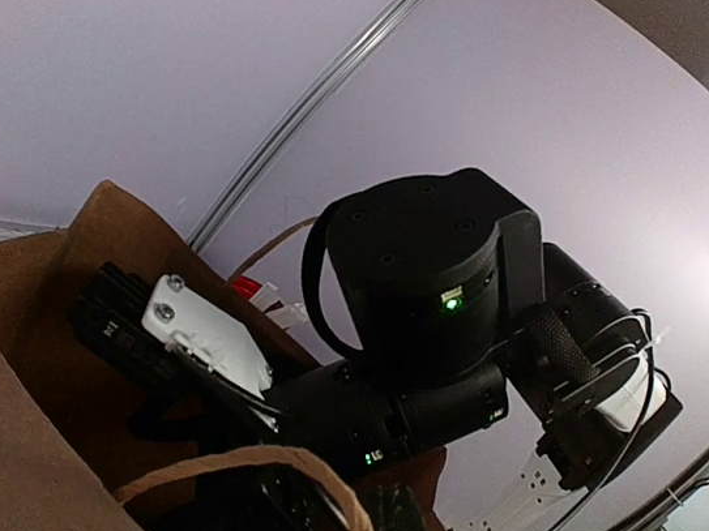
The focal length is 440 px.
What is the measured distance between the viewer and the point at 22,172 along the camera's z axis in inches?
20.09

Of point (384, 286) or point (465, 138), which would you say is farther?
point (465, 138)

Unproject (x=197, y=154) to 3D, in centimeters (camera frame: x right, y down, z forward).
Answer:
(-29.2, -20.5, 76.8)

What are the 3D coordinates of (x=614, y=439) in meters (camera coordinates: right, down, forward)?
(0.235, 0.158, 0.331)

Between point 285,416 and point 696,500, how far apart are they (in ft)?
2.621

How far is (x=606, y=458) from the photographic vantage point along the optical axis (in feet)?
1.086

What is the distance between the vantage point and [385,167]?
0.805 m

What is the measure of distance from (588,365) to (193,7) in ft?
2.105

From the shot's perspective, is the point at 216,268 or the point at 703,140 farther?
the point at 216,268

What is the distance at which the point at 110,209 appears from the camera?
0.201m

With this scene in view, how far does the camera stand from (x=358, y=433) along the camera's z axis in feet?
0.565

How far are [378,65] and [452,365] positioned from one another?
2.627ft

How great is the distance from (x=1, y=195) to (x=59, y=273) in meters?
0.494

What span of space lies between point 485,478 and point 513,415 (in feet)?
0.428

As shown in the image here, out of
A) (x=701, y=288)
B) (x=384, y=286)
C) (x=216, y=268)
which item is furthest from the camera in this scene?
(x=216, y=268)

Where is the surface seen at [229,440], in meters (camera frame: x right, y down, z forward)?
(-0.052, 0.070, 0.165)

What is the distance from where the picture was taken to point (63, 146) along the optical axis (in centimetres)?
53.9

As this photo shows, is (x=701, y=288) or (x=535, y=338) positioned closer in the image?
(x=535, y=338)

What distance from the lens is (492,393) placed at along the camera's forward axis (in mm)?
176

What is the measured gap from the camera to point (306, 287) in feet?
0.620

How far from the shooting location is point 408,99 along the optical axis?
795 mm

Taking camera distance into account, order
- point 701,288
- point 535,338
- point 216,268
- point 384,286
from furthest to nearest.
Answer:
point 216,268, point 701,288, point 535,338, point 384,286

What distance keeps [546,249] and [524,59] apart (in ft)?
2.147
